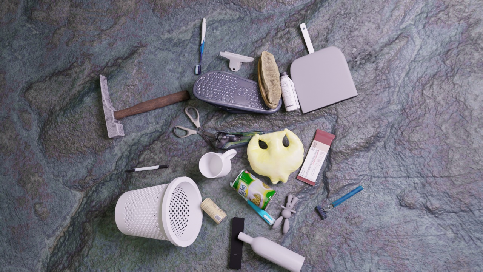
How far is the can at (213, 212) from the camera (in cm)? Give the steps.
Opposite edges: (203, 200), (223, 219)
True size ≈ 8.3 cm
Size in pixels = √((223 − 203)² + (219 − 200)²) = 28 px
Focal length ≈ 350 px
Depth = focal length × true size ÷ size in pixels = 350 × 8.3 ÷ 28 = 103.8 cm
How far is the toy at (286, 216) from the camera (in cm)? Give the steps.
Opposite edges: (297, 198), (282, 233)
True size ≈ 11.0 cm
Size in pixels = √((297 − 282)² + (233 − 198)²) = 38 px
Depth = focal length × true size ÷ size in pixels = 350 × 11.0 ÷ 38 = 101.3 cm
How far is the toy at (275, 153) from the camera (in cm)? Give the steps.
Opposite edges: (247, 156), (304, 156)
True size ≈ 16.4 cm
Size in pixels = 304 − 247 = 57 px
Depth = focal length × true size ÷ size in pixels = 350 × 16.4 ÷ 57 = 100.7 cm
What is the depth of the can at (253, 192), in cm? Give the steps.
Opposite edges: (236, 178), (270, 201)
True size ≈ 12.1 cm
Size in pixels = √((270 − 236)² + (201 − 178)²) = 41 px
Depth = focal length × true size ÷ size in pixels = 350 × 12.1 ÷ 41 = 103.3 cm
